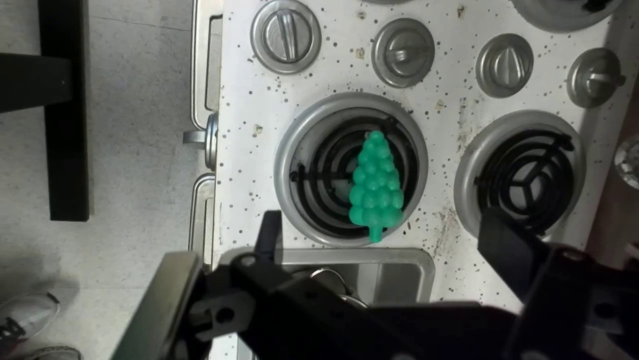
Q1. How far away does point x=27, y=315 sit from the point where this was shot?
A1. Roughly 754 millimeters

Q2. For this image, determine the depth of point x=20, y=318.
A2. Roughly 746 millimeters

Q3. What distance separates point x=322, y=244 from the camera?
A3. Roughly 332 millimeters

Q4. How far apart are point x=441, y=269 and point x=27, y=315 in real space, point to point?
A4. Roughly 838 millimeters

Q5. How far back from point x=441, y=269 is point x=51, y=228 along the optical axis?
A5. Roughly 434 millimeters

